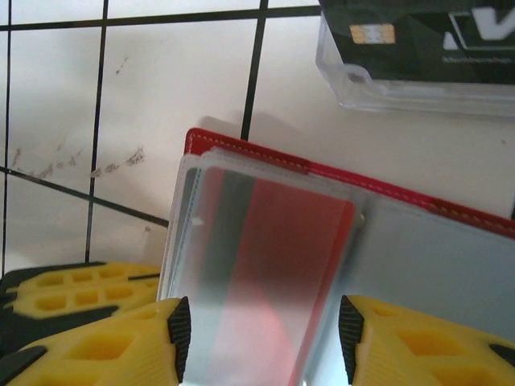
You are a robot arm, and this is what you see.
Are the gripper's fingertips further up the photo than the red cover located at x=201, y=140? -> no
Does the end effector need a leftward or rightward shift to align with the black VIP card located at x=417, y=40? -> right
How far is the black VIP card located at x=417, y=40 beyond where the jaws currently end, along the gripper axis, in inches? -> 0.9 in
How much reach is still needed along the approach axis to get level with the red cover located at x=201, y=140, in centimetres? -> 6.5 cm
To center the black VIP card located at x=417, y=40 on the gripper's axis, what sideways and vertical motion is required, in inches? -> 1.5 in to the right and 2.8 in up
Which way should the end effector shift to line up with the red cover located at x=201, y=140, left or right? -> left
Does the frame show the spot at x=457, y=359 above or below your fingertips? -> below
